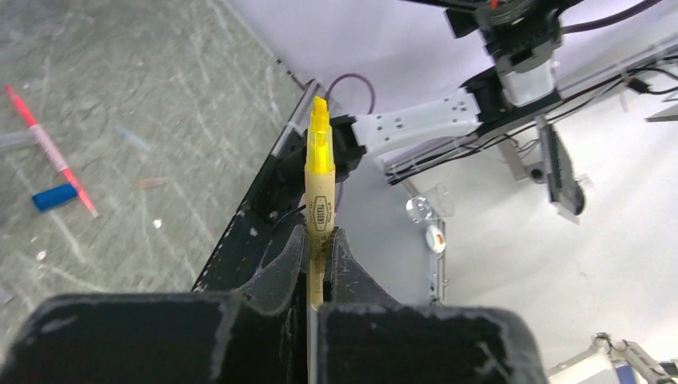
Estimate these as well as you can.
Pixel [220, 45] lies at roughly 576 millimetres from the camera.
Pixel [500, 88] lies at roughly 454 millimetres from the camera.
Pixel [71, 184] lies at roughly 328 millimetres from the camera.
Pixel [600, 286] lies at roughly 1409 millimetres from the camera.
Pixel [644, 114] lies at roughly 861 millimetres from the camera.
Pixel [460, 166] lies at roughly 1037 millimetres from the camera.
